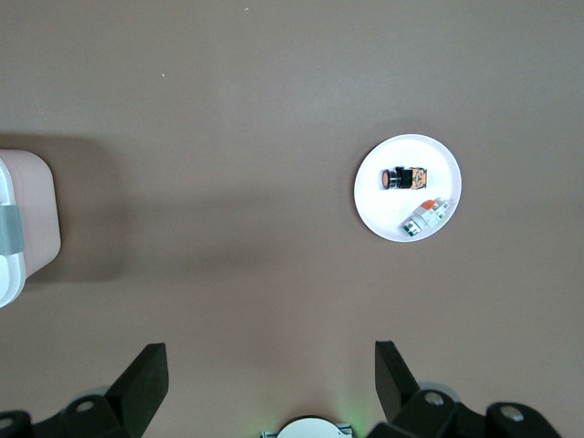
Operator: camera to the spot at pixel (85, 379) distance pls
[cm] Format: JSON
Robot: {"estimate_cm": 68}
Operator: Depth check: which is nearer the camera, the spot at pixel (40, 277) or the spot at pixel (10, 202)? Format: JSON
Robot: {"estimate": "spot at pixel (10, 202)"}
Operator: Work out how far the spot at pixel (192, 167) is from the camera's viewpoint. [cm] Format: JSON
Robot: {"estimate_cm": 60}
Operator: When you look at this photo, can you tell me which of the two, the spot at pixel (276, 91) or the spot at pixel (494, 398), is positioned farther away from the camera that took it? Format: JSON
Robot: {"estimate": "spot at pixel (494, 398)"}
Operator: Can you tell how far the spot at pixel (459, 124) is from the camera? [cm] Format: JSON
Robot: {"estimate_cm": 60}
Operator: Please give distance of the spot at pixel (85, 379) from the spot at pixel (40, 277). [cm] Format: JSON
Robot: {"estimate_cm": 22}
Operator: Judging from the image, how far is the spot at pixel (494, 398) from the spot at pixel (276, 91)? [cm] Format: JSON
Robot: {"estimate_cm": 74}
